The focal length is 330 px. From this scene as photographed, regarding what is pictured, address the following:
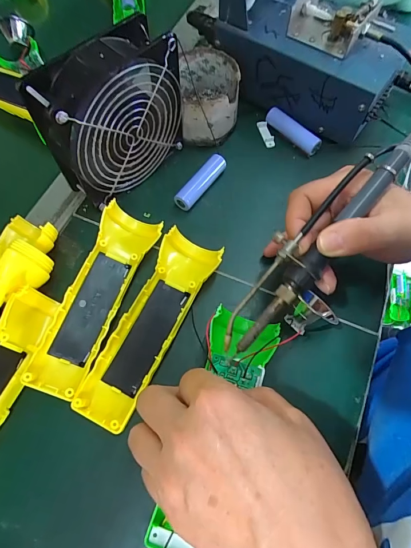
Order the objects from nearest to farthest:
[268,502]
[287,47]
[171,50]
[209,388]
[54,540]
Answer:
[268,502] < [209,388] < [54,540] < [171,50] < [287,47]

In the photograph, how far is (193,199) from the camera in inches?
12.59

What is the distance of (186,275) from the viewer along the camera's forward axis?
289 millimetres

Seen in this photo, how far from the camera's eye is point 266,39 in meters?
0.324

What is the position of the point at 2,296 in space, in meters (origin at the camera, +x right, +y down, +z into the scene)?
(-0.152, 0.017, 0.249)

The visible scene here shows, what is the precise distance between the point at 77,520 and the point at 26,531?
34 millimetres

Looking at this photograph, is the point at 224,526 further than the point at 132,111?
No

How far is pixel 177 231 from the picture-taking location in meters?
0.289

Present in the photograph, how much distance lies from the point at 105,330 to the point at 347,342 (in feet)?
0.647

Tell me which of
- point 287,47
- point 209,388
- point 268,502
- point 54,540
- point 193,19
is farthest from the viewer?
point 193,19

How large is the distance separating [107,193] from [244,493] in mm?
261

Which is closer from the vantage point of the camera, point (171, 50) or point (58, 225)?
point (171, 50)

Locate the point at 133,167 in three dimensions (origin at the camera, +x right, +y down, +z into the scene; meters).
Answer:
(-0.068, -0.100, 0.313)

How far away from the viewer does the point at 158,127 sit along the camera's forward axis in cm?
30.2

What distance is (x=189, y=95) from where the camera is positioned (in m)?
0.383

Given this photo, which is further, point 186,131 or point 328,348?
point 186,131

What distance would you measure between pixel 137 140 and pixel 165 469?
251 millimetres

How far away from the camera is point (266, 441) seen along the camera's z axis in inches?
5.86

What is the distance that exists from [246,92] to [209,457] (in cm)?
36.7

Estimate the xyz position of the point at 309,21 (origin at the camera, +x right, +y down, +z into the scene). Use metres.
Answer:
(0.103, -0.249, 0.329)

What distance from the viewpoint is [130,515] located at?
0.228 meters

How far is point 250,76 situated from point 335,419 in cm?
34.3

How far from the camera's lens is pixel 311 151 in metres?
0.352
